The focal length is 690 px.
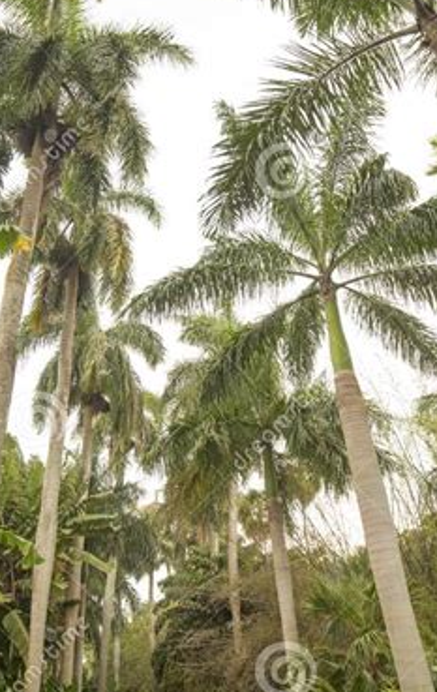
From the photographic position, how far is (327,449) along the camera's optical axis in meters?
15.7

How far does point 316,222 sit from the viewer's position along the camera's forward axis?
42.2ft

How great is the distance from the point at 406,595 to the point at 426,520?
30.2ft

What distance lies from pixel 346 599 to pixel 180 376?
8.96m

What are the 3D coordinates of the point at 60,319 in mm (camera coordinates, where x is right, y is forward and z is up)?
(-4741, 20297, 805)

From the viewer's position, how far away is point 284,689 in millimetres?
16284

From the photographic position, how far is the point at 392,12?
832cm

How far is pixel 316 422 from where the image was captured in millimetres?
15970

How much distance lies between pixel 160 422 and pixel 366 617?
10.0m

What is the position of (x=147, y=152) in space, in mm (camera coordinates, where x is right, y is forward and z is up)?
(-1670, 15717, 4499)

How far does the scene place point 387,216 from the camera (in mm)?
12039

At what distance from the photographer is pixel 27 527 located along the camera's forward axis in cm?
1893

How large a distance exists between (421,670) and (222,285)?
22.3 ft

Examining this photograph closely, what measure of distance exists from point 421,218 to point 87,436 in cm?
1564

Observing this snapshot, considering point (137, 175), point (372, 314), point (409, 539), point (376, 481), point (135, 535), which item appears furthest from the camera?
point (135, 535)

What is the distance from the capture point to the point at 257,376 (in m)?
13.4

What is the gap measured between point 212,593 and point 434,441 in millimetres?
8738

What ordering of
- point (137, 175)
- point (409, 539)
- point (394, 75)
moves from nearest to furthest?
1. point (394, 75)
2. point (137, 175)
3. point (409, 539)

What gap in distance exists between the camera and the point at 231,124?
908 cm

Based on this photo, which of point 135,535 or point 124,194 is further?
point 135,535

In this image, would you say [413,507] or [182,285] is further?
[413,507]

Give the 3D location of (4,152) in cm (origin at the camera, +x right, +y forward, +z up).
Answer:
(-475, 1477, 430)

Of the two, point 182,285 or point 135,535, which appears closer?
point 182,285
